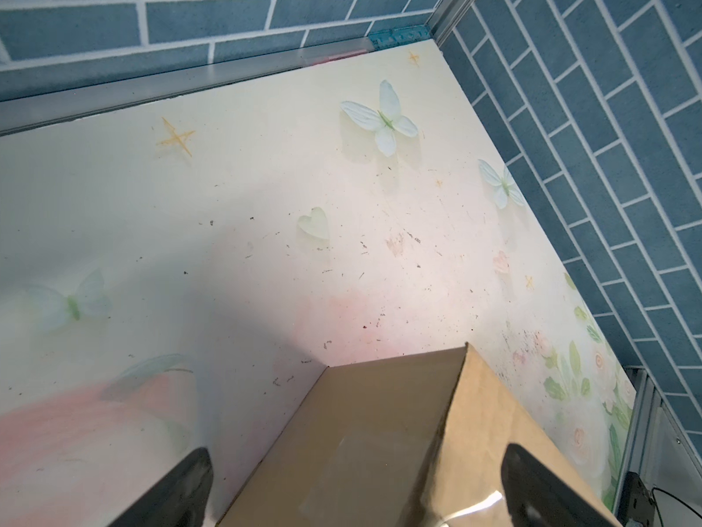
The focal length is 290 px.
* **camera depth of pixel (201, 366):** 22.6 centimeters.
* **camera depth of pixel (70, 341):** 19.6 centimeters.
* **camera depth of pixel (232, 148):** 29.3 centimeters.
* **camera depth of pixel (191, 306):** 23.6 centimeters.
